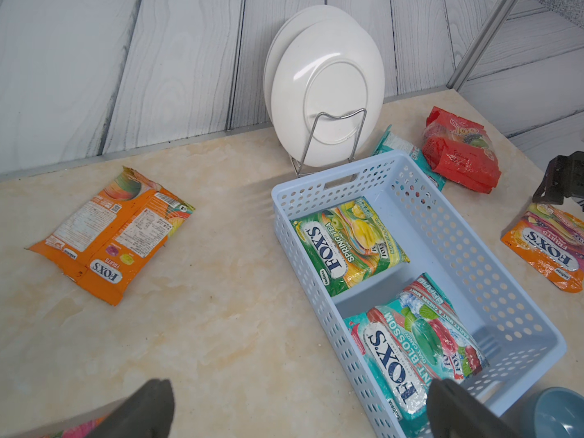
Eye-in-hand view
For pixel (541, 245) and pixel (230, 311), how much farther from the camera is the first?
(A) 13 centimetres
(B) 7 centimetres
(A)
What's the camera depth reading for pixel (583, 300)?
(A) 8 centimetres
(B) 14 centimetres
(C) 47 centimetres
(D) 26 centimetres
(C)
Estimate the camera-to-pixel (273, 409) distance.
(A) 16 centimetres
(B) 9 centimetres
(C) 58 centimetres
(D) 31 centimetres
(D)
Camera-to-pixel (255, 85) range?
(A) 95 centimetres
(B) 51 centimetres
(B)
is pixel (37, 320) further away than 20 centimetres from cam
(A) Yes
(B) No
(A)
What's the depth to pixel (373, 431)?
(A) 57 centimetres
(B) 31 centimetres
(B)
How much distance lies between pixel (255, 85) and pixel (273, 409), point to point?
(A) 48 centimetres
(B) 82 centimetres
(A)
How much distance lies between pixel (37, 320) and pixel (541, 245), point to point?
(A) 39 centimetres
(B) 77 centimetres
(B)
